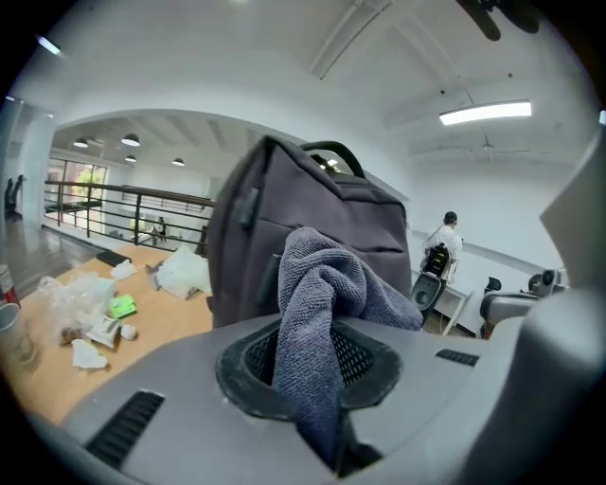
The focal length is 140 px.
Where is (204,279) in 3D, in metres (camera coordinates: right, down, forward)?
(-0.325, 0.124, 0.407)

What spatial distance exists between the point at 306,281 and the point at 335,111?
9.160 ft

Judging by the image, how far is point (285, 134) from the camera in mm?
1717

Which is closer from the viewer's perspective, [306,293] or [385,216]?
[306,293]

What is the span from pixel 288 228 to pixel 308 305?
0.07 meters

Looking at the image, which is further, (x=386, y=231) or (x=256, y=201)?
(x=386, y=231)

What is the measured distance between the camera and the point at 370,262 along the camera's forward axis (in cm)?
14.6

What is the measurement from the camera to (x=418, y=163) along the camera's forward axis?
2.59m

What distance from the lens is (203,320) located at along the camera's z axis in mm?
291

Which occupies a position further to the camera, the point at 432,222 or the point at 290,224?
the point at 432,222

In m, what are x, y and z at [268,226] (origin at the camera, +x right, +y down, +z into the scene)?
(-0.028, -0.012, 0.110)

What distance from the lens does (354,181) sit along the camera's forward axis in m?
0.25

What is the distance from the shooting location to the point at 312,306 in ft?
0.23

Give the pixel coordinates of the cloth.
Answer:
(317, 312)

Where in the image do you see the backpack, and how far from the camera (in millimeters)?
[276,227], 113 millimeters

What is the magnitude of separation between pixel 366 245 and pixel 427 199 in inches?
141.32

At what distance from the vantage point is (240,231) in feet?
0.36

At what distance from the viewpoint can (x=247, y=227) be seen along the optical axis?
107mm

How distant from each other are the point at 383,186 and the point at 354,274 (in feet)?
10.48
